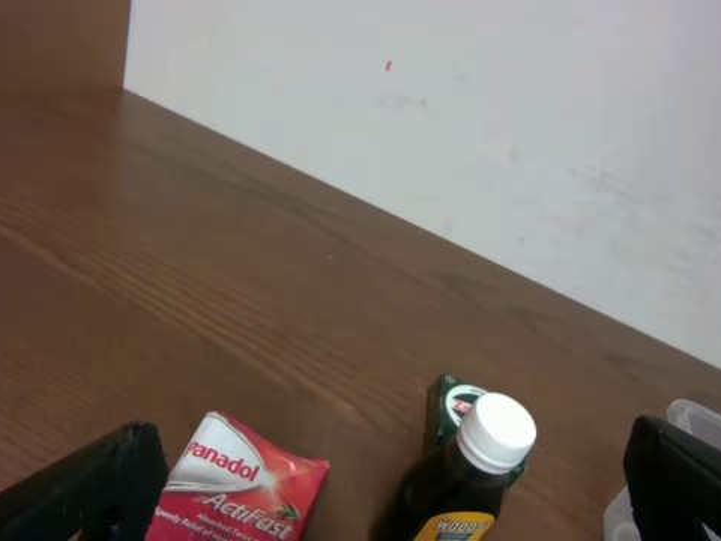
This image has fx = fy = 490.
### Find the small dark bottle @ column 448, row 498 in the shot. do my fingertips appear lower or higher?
Higher.

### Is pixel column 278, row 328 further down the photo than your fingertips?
No.

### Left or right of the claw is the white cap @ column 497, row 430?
Right.

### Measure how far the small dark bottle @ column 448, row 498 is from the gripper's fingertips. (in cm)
14.1 cm.

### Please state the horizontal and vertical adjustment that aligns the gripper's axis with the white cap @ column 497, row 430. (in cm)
4.8 cm to the right; 7.7 cm down.

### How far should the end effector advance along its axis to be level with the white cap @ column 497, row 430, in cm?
8.3 cm.

